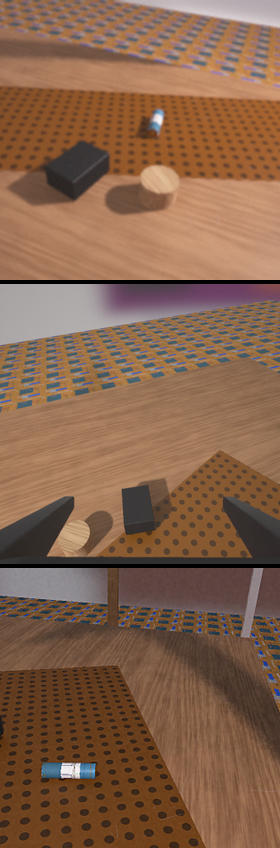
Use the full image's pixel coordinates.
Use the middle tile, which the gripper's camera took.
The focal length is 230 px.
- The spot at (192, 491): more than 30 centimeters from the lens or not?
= yes
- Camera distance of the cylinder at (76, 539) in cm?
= 39.4
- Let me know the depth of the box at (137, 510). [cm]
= 42.2
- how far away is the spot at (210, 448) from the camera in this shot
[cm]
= 58.0
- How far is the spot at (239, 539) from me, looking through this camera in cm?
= 40.3
